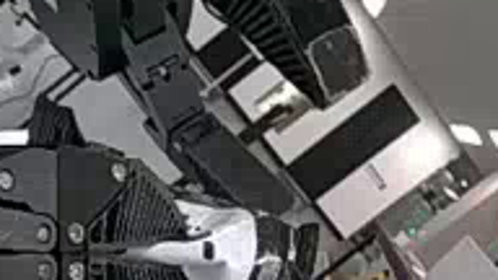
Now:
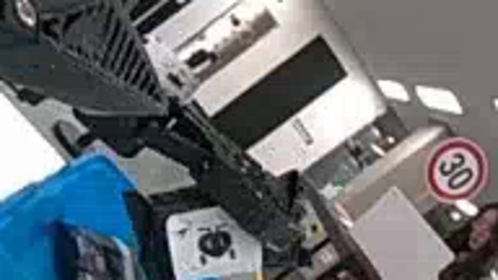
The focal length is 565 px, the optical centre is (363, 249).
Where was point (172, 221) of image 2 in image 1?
moved
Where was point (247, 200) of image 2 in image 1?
moved
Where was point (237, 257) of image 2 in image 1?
moved
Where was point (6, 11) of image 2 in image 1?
moved
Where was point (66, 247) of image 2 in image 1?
out of view
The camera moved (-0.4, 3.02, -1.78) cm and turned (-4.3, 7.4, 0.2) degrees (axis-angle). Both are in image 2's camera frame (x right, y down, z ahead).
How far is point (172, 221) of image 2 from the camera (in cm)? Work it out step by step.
Match in image 1: it moved, so can't triangulate
Depth by eye ≈ 37.7 cm
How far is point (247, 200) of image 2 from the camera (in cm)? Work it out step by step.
Match in image 1: it moved, so can't triangulate
Depth by eye ≈ 37.4 cm
